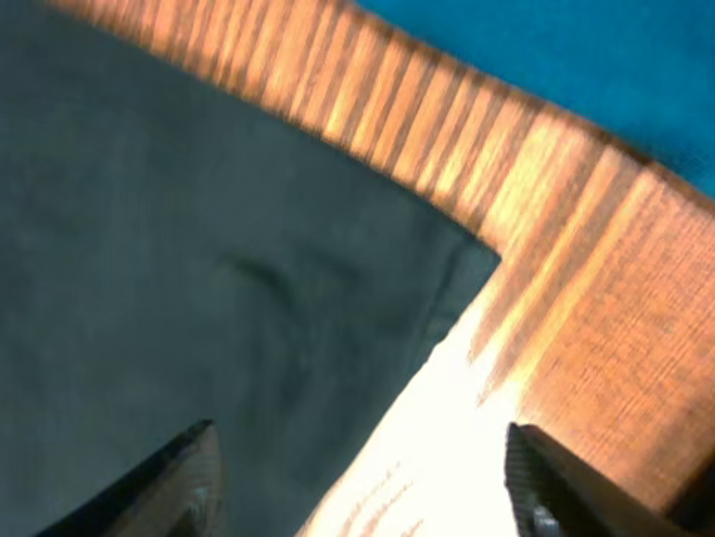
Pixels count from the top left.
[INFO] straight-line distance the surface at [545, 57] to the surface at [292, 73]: 0.068 meters
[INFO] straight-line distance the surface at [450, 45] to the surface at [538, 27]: 0.023 meters
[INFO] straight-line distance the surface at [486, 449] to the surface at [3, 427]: 0.181 meters
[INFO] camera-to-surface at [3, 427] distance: 0.184 meters
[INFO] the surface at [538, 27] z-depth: 0.123 meters
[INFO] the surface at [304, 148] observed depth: 0.141 meters
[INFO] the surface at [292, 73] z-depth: 0.134 meters
